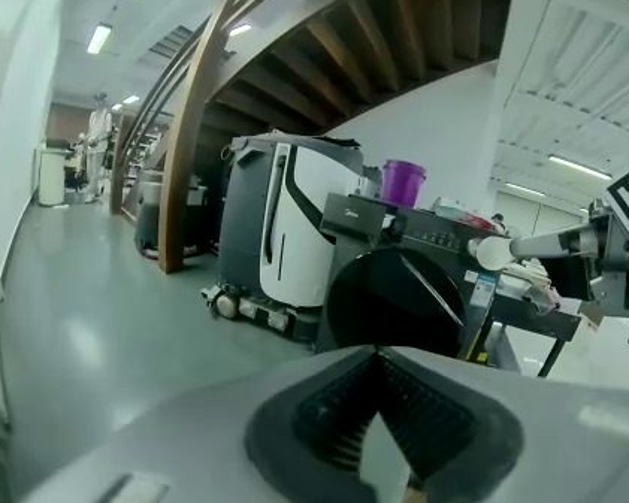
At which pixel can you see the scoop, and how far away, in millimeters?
(492, 252), 242 millimeters

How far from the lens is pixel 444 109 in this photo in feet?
5.444

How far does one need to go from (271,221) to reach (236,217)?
0.222 m

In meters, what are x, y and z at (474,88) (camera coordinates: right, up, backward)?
(1.449, 1.592, -1.478)

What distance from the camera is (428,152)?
1834mm

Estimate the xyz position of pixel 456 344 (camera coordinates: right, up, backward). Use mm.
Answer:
(460, -328, -635)

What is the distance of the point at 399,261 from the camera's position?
0.688 metres

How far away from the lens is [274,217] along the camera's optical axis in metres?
1.104

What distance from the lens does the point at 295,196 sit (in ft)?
3.473

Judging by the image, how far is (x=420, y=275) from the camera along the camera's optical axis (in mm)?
650

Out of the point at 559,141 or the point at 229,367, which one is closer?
the point at 229,367

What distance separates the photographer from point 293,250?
1.107 m

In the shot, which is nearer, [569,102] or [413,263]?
[413,263]

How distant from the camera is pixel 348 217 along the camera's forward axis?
654 millimetres

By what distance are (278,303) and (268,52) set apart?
59.87 inches

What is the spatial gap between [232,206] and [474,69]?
245.6 centimetres

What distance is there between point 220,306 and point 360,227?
1071 mm

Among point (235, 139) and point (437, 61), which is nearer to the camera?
point (235, 139)
